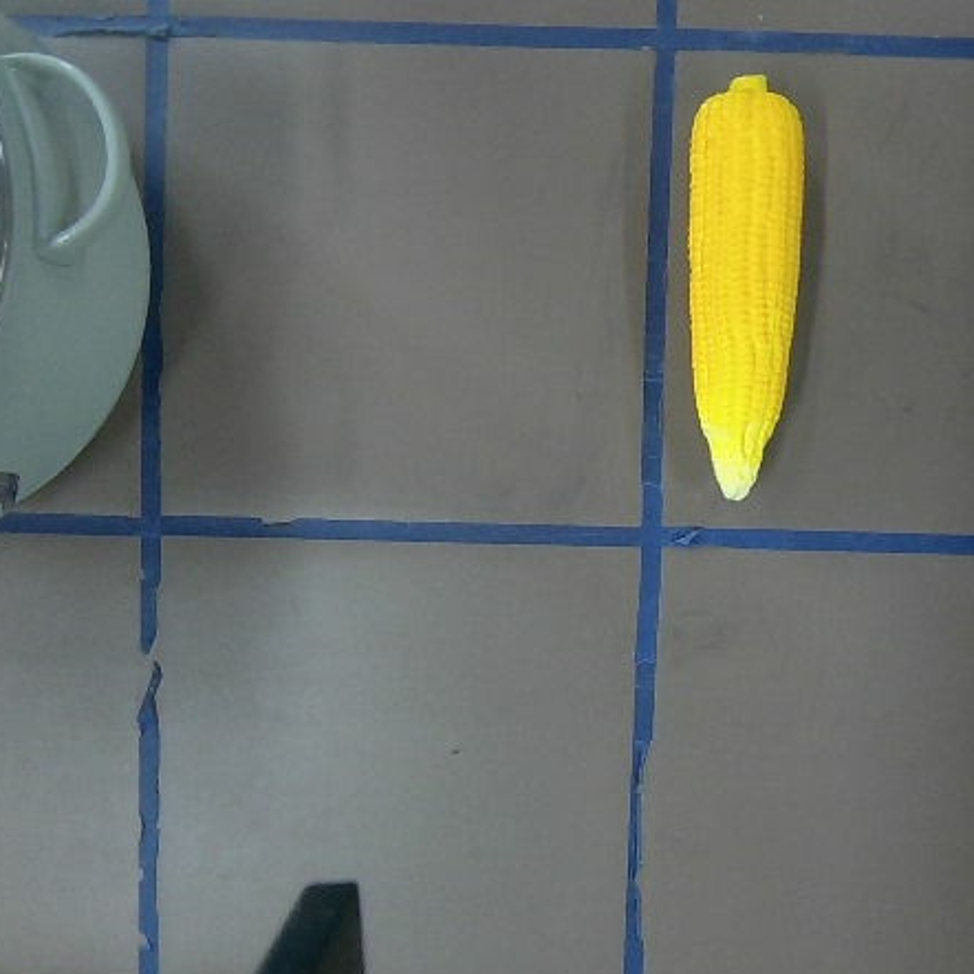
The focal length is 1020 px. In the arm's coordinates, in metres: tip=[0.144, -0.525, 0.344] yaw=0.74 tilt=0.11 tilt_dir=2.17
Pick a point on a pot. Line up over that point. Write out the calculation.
Pot: pixel (16, 252)
Spot straight below the gripper: (611, 651)
Offset right in the picture ≈ -0.211 m
Offset up in the picture ≈ 0.162 m
Picture right, in the arm's axes = (cos(yaw), sin(yaw)) = (cos(0.74), sin(0.74)) = (0.738, 0.674)
Picture up, in the arm's axes = (-sin(yaw), cos(yaw)) = (-0.674, 0.738)
Move = offset right × picture right + offset up × picture up = -0.211 × (0.738, 0.674) + 0.162 × (-0.674, 0.738) = (-0.265, -0.023) m
New position = tip + move = (0.144, -0.525) + (-0.265, -0.023) = (-0.121, -0.548) m
Length of the move = √((-0.265)² + (-0.023)²) = 0.266 m
Lined up already (within 0.02 m)? 0.266 ≥ 0.02, so no
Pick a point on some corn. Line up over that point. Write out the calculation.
Corn: pixel (745, 148)
Spot straight below the gripper: (611, 651)
Offset right in the picture ≈ 0.063 m
Offset up in the picture ≈ 0.224 m
Picture right, in the arm's axes = (cos(yaw), sin(yaw)) = (cos(0.74), sin(0.74)) = (0.738, 0.674)
Picture up, in the arm's axes = (-sin(yaw), cos(yaw)) = (-0.674, 0.738)
Move = offset right × picture right + offset up × picture up = 0.063 × (0.738, 0.674) + 0.224 × (-0.674, 0.738) = (-0.104, 0.208) m
New position = tip + move = (0.144, -0.525) + (-0.104, 0.208) = (0.040, -0.317) m
Length of the move = √((-0.104)² + 0.208²) = 0.233 m
Lined up already (within 0.02 m)? 0.233 ≥ 0.02, so no
